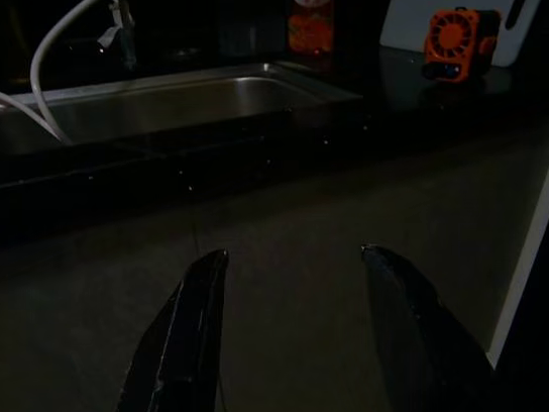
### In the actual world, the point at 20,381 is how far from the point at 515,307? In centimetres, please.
76.9 cm

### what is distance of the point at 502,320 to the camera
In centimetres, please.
77.8 cm

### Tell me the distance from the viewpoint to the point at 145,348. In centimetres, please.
7.2 cm

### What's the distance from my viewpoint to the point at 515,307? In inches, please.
29.3 in

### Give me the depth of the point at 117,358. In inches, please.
18.4 in

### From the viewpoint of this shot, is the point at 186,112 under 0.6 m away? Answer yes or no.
no

